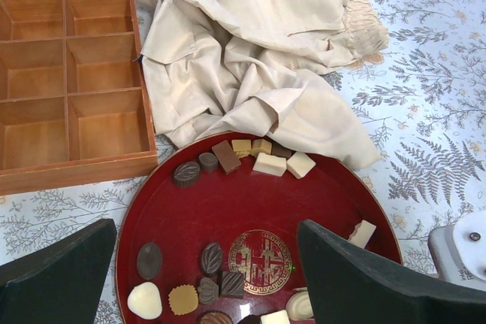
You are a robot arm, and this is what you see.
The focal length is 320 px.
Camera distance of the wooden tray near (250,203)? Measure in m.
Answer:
0.373 metres
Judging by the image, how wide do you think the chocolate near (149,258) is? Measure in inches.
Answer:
1.0 inches
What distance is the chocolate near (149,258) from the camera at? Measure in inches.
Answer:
12.6 inches
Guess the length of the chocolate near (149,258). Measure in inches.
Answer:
1.4 inches
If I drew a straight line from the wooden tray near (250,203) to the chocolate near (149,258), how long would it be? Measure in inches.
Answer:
5.1 inches
